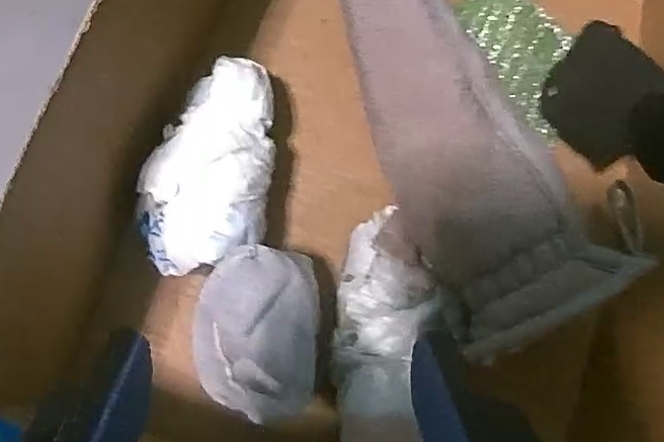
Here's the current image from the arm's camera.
If a line-scan sensor read this frame column by column starting from the right edge, which would it capture first, the balled grey sock at pixel (254, 338) or the long grey mitt? -> The long grey mitt
With x set to the balled grey sock at pixel (254, 338)'s center column, would img[:, x:] contain the long grey mitt's center? -> Yes
